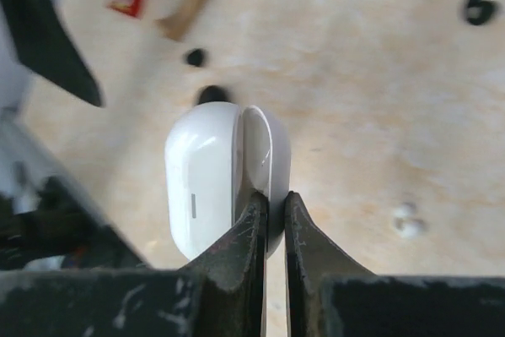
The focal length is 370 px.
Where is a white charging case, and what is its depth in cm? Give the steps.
Position in the image: (212, 172)
Edges: (166, 183), (289, 174)
Span in the image = √((289 − 166)² + (183 − 174)²) = 123 px
Real span ≈ 4.6 cm
Distance from the camera = focal length × real span ÷ span in the image = 370 × 4.6 ÷ 123 = 13.8 cm
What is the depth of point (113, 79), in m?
0.504
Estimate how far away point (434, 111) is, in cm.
29.6
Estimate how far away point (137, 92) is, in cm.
47.8
